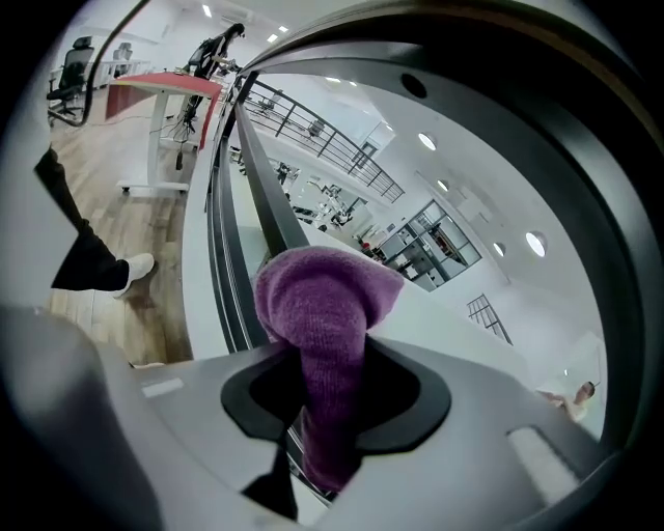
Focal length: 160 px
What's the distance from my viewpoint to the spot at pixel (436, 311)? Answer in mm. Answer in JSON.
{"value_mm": 1273}
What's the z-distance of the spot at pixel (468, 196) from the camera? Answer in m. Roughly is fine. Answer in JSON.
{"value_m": 3.84}
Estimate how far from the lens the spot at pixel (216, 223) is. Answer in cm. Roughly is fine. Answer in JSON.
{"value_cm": 47}
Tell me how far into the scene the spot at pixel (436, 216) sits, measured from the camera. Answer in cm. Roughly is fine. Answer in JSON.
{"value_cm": 622}
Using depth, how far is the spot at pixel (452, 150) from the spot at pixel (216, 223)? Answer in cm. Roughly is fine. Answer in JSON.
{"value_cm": 623}
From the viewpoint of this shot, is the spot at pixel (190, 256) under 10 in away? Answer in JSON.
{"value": false}
